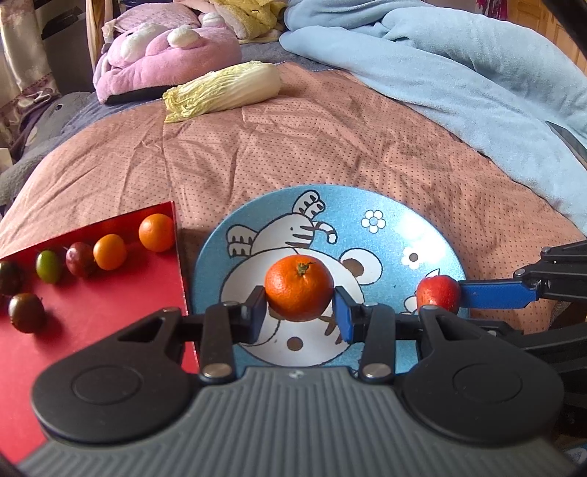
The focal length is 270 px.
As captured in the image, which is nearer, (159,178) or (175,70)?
(159,178)

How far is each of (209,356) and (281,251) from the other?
0.562 feet

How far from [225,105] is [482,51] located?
1.654 feet

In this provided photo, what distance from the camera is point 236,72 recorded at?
15.71 inches

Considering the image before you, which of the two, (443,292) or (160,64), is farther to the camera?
(160,64)

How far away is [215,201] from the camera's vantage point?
267 millimetres

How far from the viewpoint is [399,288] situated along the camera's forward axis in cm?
21.0

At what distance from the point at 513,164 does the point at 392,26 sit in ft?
1.630

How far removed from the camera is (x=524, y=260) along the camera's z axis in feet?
0.689

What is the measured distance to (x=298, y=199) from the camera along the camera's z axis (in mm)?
257

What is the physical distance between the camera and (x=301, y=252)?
23.6cm

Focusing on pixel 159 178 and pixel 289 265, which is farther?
pixel 159 178

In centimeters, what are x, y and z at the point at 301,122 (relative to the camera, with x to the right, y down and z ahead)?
(0.4, -15.2, 37.9)

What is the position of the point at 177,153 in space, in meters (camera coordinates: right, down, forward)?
(-0.165, -0.099, 0.337)

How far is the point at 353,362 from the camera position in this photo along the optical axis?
0.545 ft

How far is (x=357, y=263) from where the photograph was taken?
0.752 feet

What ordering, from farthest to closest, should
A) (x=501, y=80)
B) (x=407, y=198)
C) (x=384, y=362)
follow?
(x=501, y=80)
(x=407, y=198)
(x=384, y=362)

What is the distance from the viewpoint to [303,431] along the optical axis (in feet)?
0.132

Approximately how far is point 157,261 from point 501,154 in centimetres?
45.3

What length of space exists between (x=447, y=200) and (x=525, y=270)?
167 millimetres

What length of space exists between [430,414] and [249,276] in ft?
0.607

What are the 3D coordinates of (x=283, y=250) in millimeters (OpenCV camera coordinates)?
(-14, 21, 237)

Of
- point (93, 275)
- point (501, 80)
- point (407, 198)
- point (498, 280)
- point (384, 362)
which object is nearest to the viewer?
point (384, 362)
